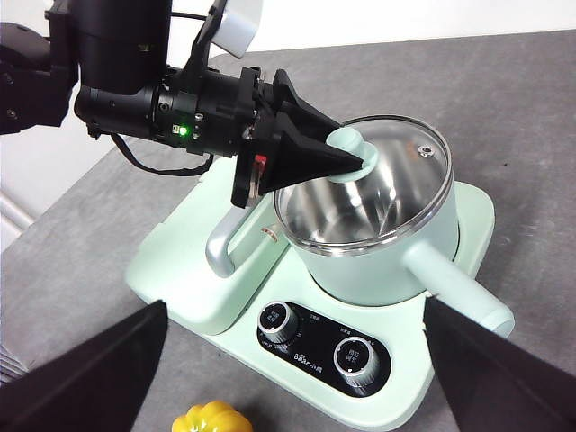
Along the approach direction, how far must the gripper still advance to reach the pumpkin?
[A] 16.3cm [B] 7.9cm [C] 3.8cm [D] 1.8cm
[A]
In the image seen by the wrist camera, must the arm shift upward or downward to aim at the pumpkin?
[A] up [B] down
[B]
How far forward along the approach axis does the lid sit relative to the gripper's fingertips?
[A] 34.9cm [B] 24.1cm [C] 50.4cm [D] 72.8cm
[B]
How far is the steamer in front of your fingers, counting only the direction they point?
[A] 26.4cm [B] 11.4cm [C] 40.2cm [D] 17.3cm
[D]
Does the steamer lie left or right of the jaws?
[A] right [B] left
[A]
Figure out whether the lid lies left or right of the hand.
[A] right [B] left
[A]
